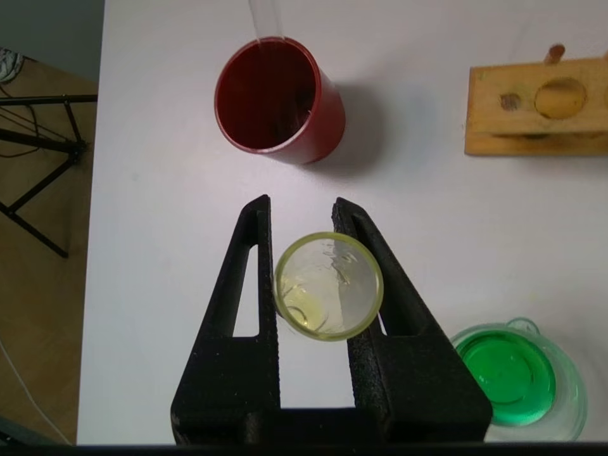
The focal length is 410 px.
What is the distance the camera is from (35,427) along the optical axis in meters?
1.595

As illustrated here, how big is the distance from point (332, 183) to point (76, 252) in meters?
1.489

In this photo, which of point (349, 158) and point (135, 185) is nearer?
point (349, 158)

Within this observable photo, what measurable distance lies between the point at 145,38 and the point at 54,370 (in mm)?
1597

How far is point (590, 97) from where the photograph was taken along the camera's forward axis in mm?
224

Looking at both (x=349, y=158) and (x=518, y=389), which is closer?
(x=518, y=389)

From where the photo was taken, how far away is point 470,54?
327mm

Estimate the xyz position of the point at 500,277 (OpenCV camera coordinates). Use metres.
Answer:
(0.145, 0.037, 0.316)

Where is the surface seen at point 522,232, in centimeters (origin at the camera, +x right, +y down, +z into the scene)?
(15.9, 0.3, 31.2)

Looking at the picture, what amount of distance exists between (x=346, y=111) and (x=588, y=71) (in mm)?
177

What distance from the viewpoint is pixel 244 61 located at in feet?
0.977

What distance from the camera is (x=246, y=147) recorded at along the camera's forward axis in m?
0.294

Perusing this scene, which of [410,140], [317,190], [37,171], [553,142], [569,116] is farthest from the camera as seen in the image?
[37,171]

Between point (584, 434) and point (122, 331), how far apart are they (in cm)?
42.1

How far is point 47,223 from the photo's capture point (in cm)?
159.6

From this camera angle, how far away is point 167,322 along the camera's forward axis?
0.419m

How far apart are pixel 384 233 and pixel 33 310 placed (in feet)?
5.863

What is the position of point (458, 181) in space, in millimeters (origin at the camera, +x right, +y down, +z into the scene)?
(119, -36, 328)

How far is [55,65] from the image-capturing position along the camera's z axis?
0.847 meters

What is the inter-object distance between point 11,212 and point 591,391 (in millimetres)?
1559

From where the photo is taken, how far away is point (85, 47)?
2.434 ft

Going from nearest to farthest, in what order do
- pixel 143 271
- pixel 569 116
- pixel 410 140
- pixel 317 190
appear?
pixel 569 116
pixel 410 140
pixel 317 190
pixel 143 271

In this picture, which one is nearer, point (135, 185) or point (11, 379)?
point (135, 185)
